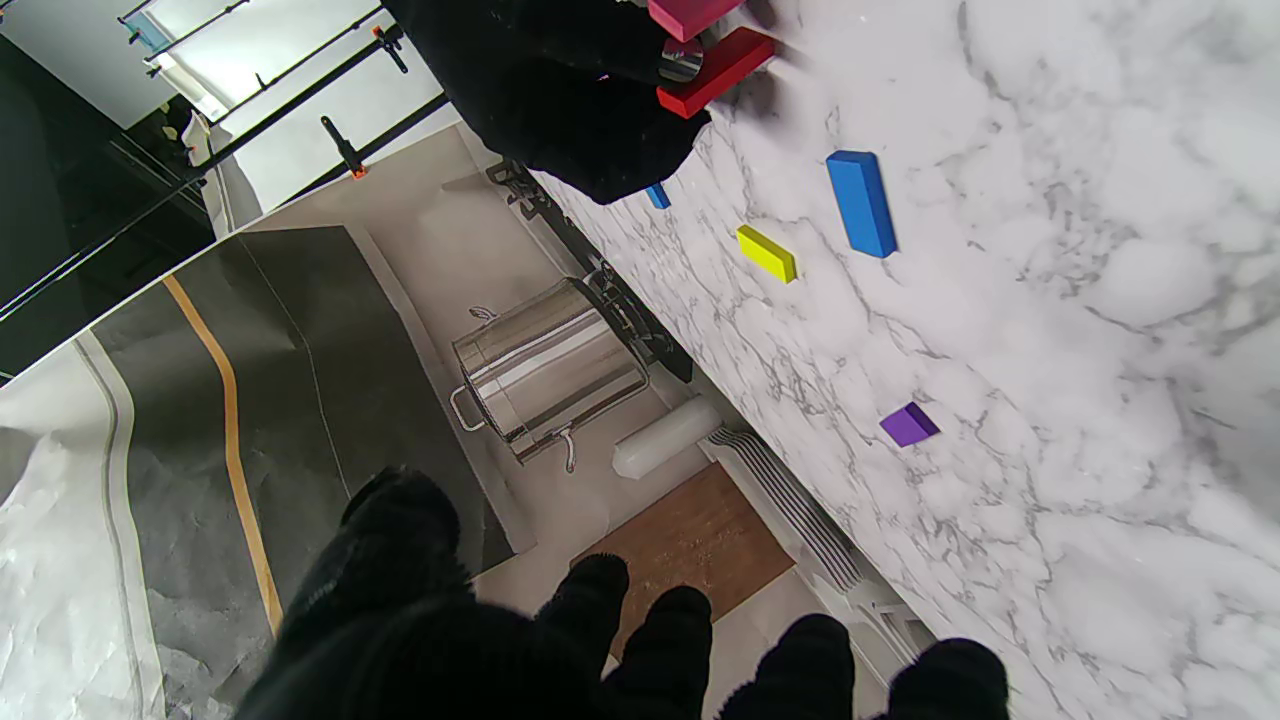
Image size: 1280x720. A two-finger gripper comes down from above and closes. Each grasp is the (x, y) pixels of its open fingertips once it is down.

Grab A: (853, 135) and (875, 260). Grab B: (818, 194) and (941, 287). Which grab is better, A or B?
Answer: A

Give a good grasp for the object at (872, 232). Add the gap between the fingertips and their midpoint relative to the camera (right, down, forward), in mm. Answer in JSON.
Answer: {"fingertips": [[829, 195], [907, 210]], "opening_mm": 44, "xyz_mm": [95, -72, 219]}

